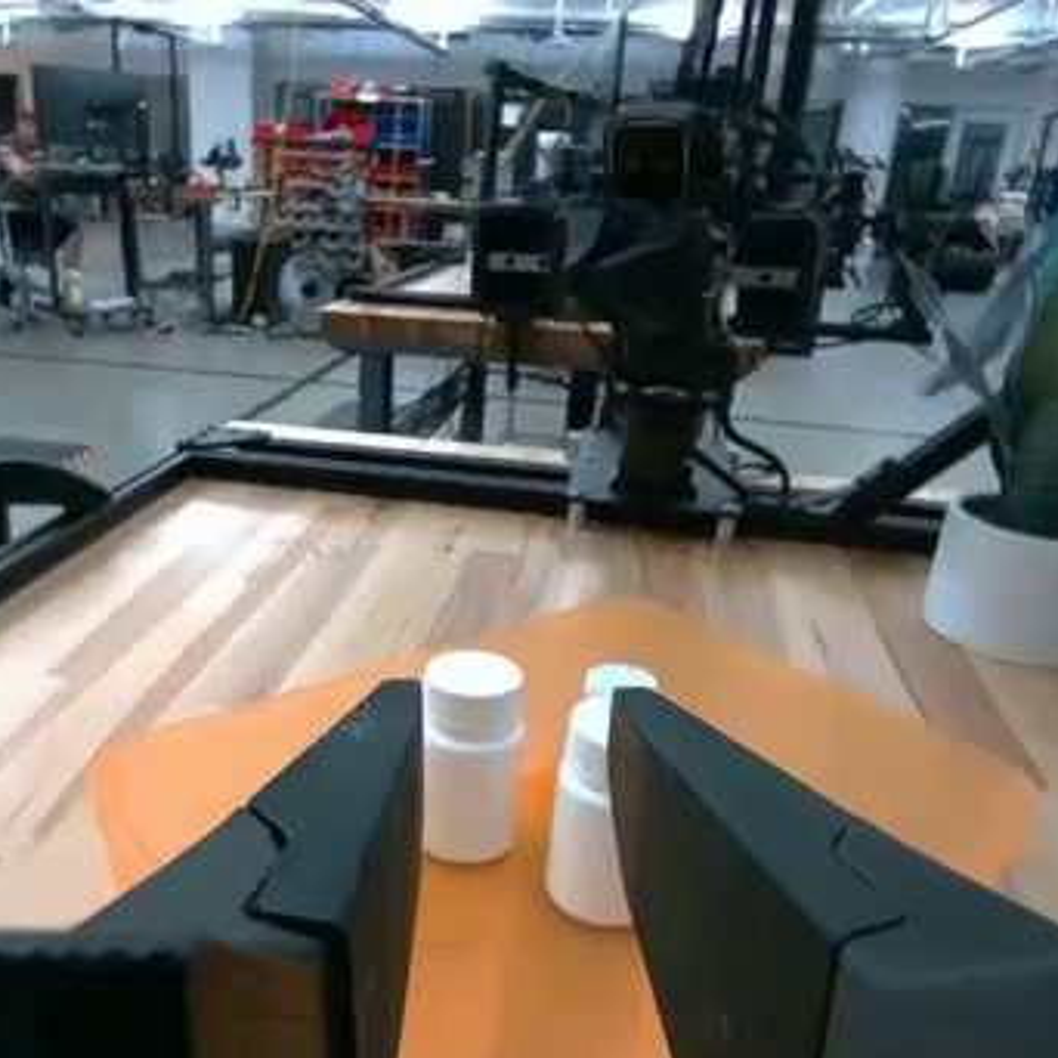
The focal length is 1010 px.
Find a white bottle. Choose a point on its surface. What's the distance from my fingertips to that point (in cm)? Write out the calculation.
Where the fingertips would meet: pixel (530, 741), depth ≈ 11.0 cm
White bottle: pixel (474, 682), depth ≈ 36.8 cm
Forward = object depth - fingertip depth = 36.8 - 11.0 = 25.8 cm
Right of the fingertips ≈ 0.3 cm
Down from the fingertips ≈ 2.3 cm
Straight-line distance = √(forward² + right² + down²) = √(25.8² + 0.3² + 2.3²) = 25.9 cm
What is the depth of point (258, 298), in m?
4.829
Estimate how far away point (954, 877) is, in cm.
6.4
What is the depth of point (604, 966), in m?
0.340
